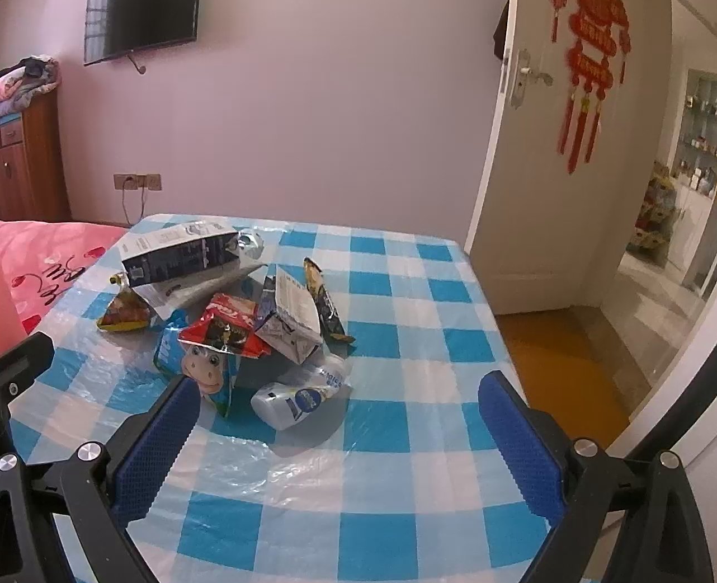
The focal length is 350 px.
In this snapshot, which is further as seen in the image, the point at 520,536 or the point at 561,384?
the point at 561,384

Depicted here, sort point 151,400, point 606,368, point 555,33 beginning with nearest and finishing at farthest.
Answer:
point 151,400 → point 555,33 → point 606,368

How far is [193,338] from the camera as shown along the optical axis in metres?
0.263

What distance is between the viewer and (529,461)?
7.4 centimetres

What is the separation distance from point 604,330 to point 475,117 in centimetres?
129.1

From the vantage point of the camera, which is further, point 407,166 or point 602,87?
point 407,166

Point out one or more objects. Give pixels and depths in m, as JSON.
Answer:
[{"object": "wipe pack", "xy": [208, 370], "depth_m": 0.265}, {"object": "small white bottle", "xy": [303, 398], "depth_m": 0.266}]

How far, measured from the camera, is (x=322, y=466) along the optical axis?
24.9 cm

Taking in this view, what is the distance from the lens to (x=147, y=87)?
1.237 meters

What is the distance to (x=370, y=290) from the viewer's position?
1.499 feet

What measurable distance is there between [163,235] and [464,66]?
1395mm

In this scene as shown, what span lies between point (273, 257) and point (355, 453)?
0.325 metres

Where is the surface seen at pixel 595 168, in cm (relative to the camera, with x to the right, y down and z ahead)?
(100.3, -50.2, 112.7)

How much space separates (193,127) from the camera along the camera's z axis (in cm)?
137.3

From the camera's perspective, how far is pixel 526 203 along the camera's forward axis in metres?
1.154

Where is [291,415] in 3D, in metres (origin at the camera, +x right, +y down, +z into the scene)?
(-0.052, 0.098, 0.255)

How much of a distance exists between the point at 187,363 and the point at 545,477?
28.3cm

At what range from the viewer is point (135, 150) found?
4.679 feet
